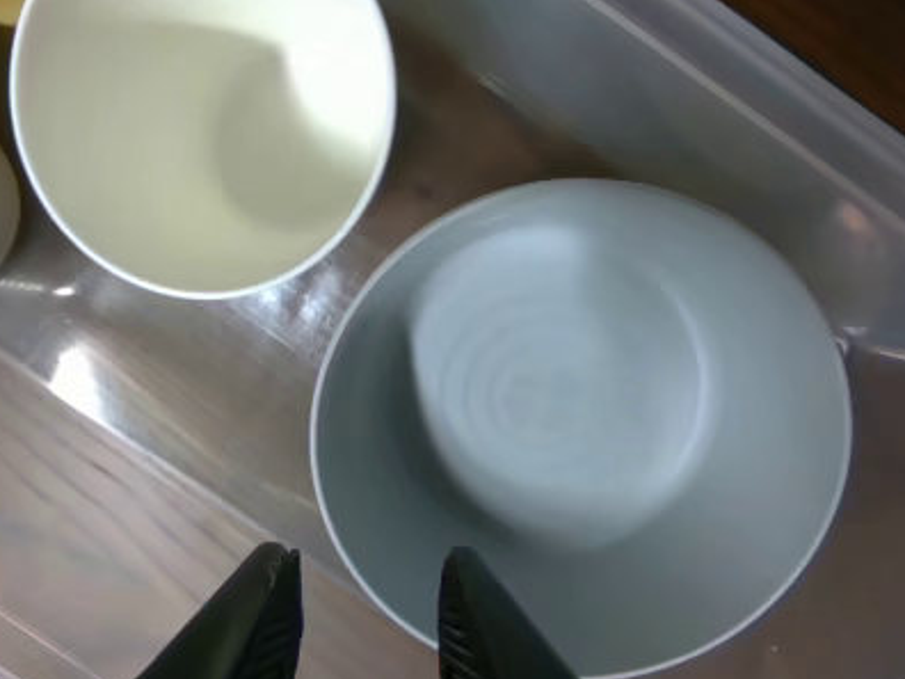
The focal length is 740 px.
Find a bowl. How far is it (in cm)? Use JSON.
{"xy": [583, 396], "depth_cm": 22.4}
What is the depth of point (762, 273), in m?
0.162
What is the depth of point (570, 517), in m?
0.226
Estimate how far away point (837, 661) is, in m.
0.241
